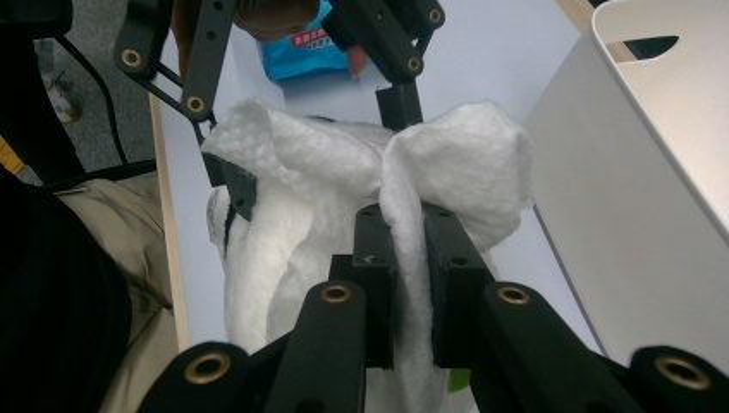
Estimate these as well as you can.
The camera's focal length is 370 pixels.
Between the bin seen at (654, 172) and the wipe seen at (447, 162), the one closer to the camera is the wipe.
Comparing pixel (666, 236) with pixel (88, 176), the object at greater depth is pixel (88, 176).
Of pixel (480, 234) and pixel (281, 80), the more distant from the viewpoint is pixel (281, 80).
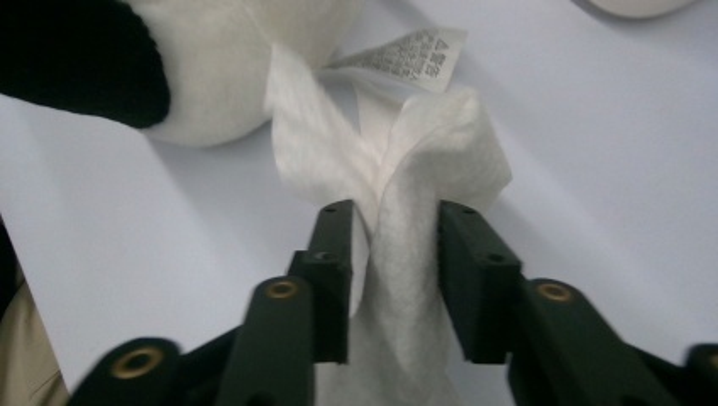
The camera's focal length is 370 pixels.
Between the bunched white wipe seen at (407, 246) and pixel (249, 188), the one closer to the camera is the bunched white wipe seen at (407, 246).
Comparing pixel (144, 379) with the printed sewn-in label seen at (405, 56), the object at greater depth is the printed sewn-in label seen at (405, 56).
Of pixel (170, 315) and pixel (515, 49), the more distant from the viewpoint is pixel (515, 49).
